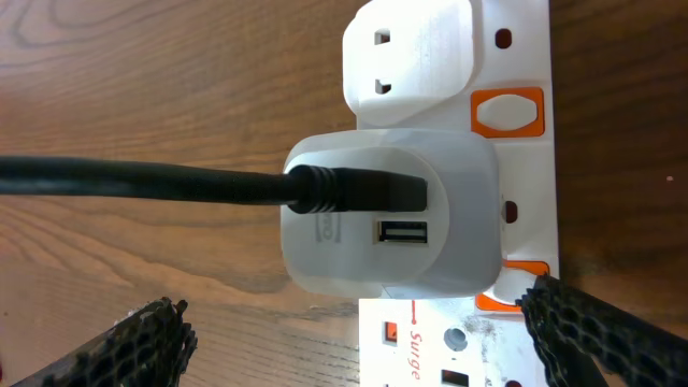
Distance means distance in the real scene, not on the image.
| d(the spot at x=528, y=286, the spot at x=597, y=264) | 30 millimeters |
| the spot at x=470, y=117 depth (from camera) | 112 millimeters |
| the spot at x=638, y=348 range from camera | 61 millimeters |
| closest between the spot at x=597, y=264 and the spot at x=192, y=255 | The spot at x=597, y=264 |
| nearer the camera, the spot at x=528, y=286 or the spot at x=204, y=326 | The spot at x=528, y=286 |
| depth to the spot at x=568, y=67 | 122 millimeters |
